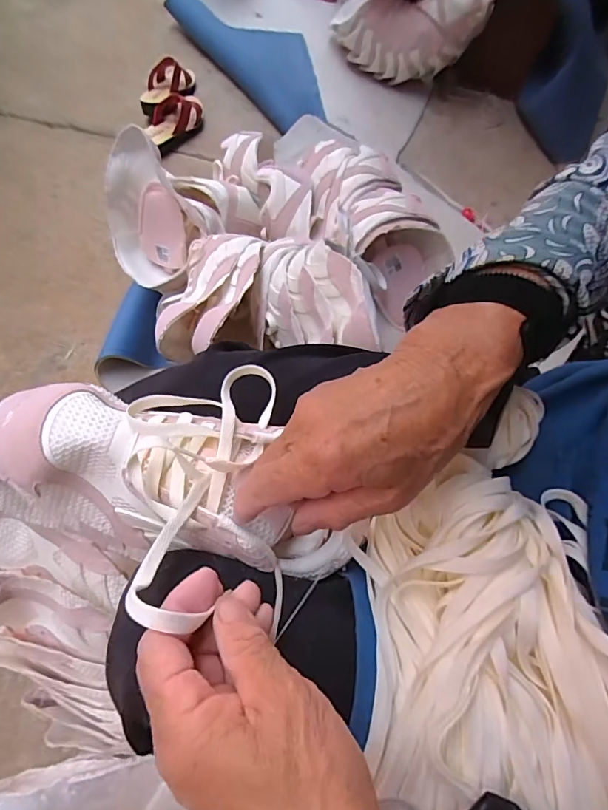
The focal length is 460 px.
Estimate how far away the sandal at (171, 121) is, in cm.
112.8
